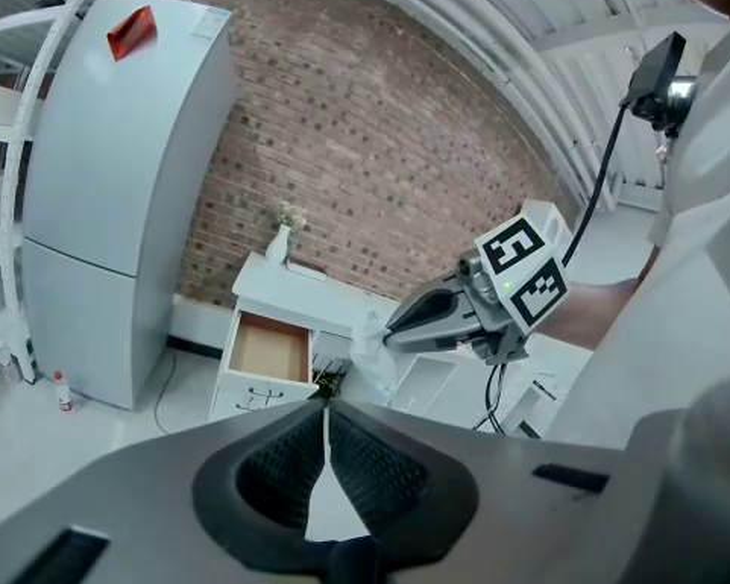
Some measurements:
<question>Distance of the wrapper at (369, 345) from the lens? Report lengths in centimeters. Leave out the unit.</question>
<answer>24.8</answer>
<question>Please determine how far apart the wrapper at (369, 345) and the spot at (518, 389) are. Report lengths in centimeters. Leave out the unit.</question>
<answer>212.8</answer>
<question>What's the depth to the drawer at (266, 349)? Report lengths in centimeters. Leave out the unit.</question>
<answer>89.0</answer>
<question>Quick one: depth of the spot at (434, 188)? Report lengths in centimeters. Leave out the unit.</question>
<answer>157.8</answer>
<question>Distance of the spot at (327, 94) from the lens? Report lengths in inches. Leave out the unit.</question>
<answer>42.8</answer>
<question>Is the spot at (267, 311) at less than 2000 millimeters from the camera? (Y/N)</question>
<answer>Y</answer>
